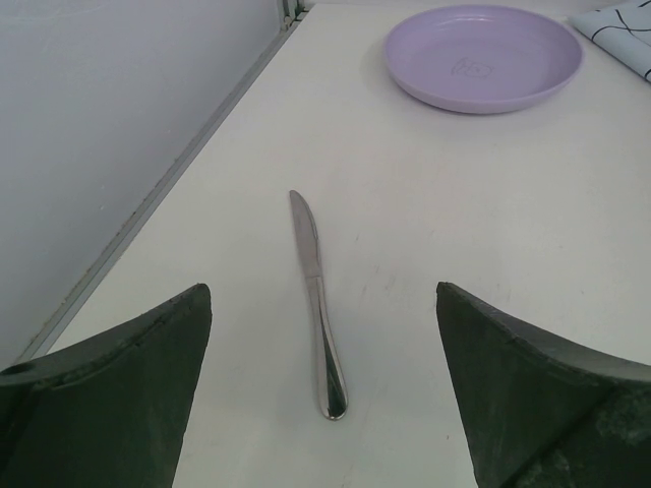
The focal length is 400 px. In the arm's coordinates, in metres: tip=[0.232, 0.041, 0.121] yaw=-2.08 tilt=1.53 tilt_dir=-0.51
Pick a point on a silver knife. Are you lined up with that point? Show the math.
Silver knife: pixel (333, 397)
Going straight down, the gripper lands at: (342, 388)
Offset right in the picture ~ -0.006 m
Offset up in the picture ~ -0.005 m
Picture right, in the arm's axes = (cos(yaw), sin(yaw)) = (cos(-2.08), sin(-2.08)) = (-0.487, -0.873)
Picture up, in the arm's axes = (-sin(yaw), cos(yaw)) = (0.873, -0.487)
Move = offset right * picture right + offset up * picture up = -0.006 * (-0.487, -0.873) + (-0.005) * (0.873, -0.487) = (-0.001, 0.008) m
New position = tip + move = (0.232, 0.041) + (-0.001, 0.008) = (0.231, 0.049) m
Distance to move = sqrt((-0.001)**2 + 0.008**2) = 0.008 m
Lined up (within 0.02 m)? 0.008 < 0.02, so yes
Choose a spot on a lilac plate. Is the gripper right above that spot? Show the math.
Lilac plate: pixel (471, 58)
Going straight down, the gripper lands at: (342, 388)
Offset right in the picture ~ 0.155 m
Offset up in the picture ~ 0.352 m
Picture right, in the arm's axes = (cos(yaw), sin(yaw)) = (cos(-2.08), sin(-2.08)) = (-0.487, -0.873)
Picture up, in the arm's axes = (-sin(yaw), cos(yaw)) = (0.873, -0.487)
Move = offset right * picture right + offset up * picture up = 0.155 * (-0.487, -0.873) + 0.352 * (0.873, -0.487) = (0.232, -0.307) m
New position = tip + move = (0.232, 0.041) + (0.232, -0.307) = (0.464, -0.266) m
Distance to move = sqrt(0.232**2 + (-0.307)**2) = 0.385 m
Lined up (within 0.02 m)? 0.385 >= 0.02, so no
